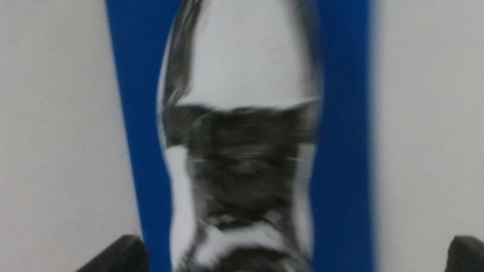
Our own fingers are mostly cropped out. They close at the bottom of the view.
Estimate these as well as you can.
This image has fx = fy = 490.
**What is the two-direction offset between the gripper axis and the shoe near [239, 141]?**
Left 17 mm, then up 15 mm

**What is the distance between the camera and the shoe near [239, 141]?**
161 mm

